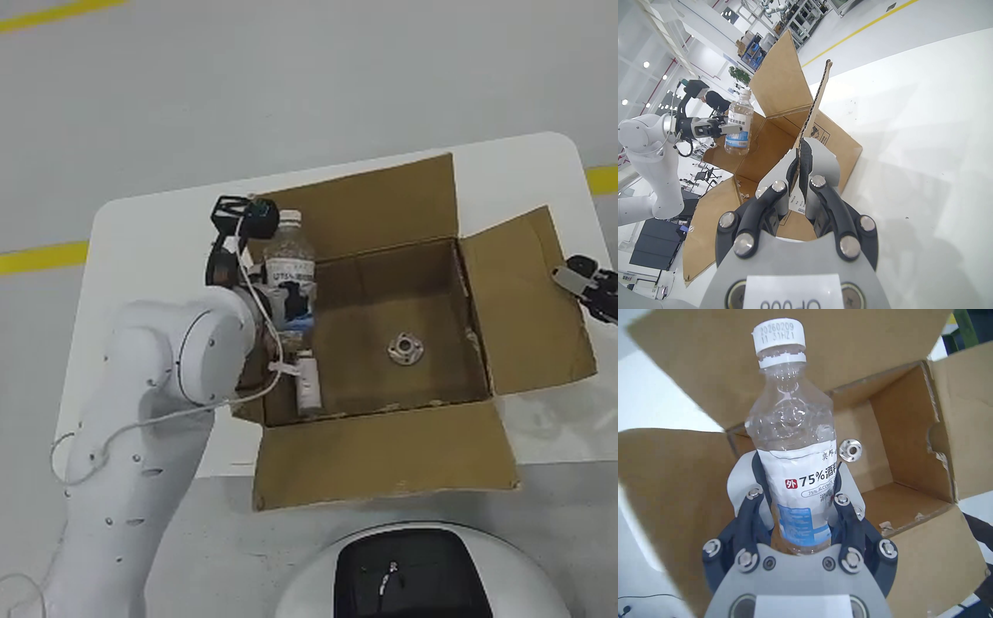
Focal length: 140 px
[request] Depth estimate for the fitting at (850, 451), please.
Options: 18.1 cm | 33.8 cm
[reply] 33.8 cm
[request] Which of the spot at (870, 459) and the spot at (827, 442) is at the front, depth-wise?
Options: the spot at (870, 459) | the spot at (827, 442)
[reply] the spot at (827, 442)
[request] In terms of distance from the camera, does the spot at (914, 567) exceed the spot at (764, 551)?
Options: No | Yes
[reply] Yes
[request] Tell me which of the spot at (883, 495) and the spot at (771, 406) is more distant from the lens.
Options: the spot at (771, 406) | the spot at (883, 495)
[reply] the spot at (883, 495)
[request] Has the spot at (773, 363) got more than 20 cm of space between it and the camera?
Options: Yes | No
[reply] No
